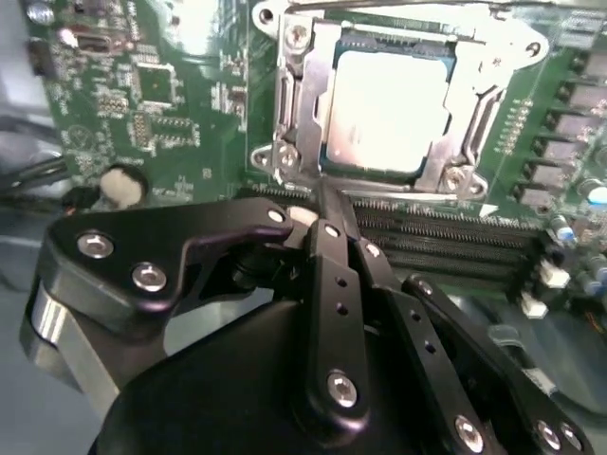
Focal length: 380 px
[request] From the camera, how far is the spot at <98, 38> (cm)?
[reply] 13.5 centimeters
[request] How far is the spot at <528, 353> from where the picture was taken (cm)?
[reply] 17.6 centimeters
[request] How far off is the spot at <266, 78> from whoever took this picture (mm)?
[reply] 148 millimeters
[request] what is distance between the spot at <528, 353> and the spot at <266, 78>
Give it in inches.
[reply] 6.8 inches
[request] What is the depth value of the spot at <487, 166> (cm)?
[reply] 15.7 centimeters
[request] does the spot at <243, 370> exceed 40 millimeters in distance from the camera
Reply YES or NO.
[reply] YES
